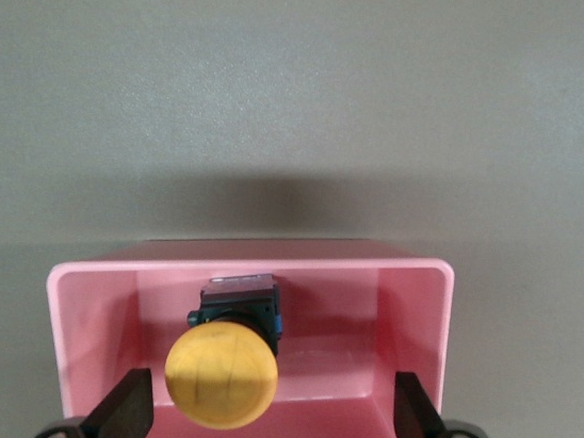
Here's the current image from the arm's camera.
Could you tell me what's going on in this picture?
A pink, open container holds a black object with a round yellow top. Two dark gripper fingers reach in from the bottom edge of the view. Everything else around the container is plain and grey.
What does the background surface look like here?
It is a plain, smooth grey surface with a slight sheen.
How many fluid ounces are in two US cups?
16 fluid ounces
What's the spatial distance between point (174, 96) and the round orange-yellow cap @ (221, 372)? A rough figure will do. Reply in plain English.
As the crow flies, point (174, 96) to the round orange-yellow cap @ (221, 372) is 13cm.
depth of the round orange-yellow cap @ (221, 372)
A rough figure will do. Reply in plain English.
The range from the camera to the round orange-yellow cap @ (221, 372) is 13cm.
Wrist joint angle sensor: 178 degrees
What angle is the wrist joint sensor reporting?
178 degrees
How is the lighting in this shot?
Fairly dim, with soft shadows
How much further from the lens than point (151, 412) is point (174, 96)? A rough figure will do. Reply in plain English.
The camera's distance to point (174, 96) is greater than its distance to point (151, 412) by 5cm.
